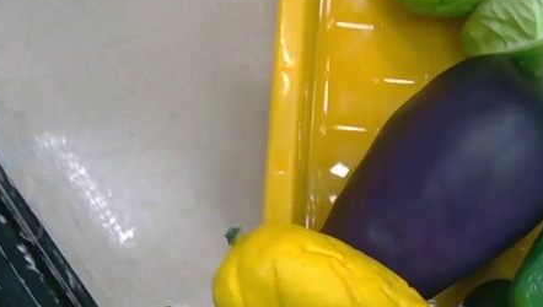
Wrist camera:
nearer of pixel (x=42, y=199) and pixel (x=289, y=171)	pixel (x=289, y=171)
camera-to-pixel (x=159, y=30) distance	28.7 centimetres
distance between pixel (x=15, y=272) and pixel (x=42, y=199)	3.8 centimetres
